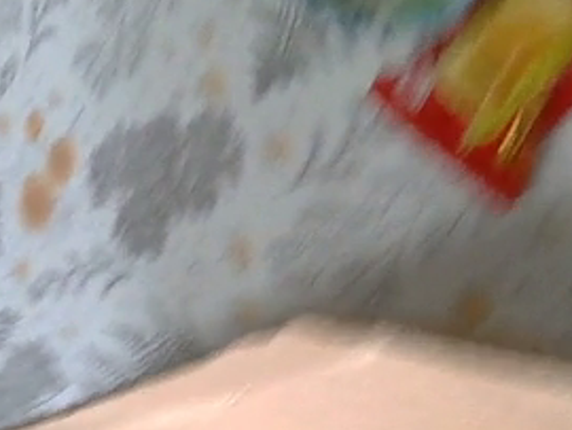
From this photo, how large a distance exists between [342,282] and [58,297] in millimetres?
233

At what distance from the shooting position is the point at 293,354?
17.0 cm

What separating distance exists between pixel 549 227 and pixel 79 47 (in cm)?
32.3

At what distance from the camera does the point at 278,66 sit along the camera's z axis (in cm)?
44.9

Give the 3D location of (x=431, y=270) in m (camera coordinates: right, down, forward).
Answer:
(0.067, 0.026, 0.401)

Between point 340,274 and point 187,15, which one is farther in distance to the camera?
point 187,15

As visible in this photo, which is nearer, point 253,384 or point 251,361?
point 251,361

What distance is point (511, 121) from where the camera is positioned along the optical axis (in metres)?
0.355

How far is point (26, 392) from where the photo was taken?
1.942 feet

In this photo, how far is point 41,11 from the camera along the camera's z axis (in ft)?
1.855

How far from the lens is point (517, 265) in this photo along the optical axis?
37.7cm

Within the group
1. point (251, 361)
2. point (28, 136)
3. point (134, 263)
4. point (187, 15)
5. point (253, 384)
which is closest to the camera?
point (251, 361)

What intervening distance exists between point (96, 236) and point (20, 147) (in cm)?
10.3

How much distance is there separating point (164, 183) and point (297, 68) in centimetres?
11.4

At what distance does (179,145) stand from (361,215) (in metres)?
0.130

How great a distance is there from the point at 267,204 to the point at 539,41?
0.544ft

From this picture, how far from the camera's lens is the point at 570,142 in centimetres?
36.4

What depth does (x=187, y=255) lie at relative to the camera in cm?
49.2

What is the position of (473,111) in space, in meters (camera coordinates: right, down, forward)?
(0.077, -0.043, 0.365)

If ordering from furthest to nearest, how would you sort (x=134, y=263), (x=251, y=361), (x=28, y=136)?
(x=28, y=136) → (x=134, y=263) → (x=251, y=361)

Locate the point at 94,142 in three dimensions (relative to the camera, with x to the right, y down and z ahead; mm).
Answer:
(-126, -47, 537)

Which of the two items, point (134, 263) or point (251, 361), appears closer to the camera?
point (251, 361)

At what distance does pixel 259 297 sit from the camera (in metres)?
0.460
